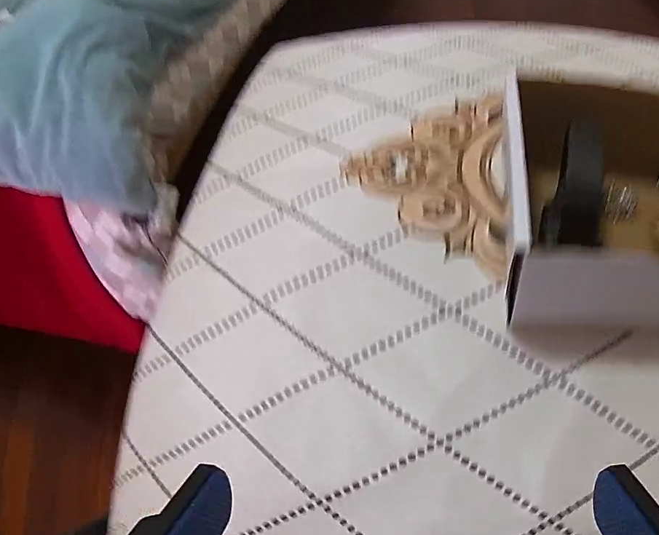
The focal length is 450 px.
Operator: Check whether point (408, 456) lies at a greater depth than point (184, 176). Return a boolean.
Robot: False
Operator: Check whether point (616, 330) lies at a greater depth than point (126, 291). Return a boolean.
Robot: False
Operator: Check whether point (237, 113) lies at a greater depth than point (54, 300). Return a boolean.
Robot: False
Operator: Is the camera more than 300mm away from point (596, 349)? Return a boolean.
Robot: False
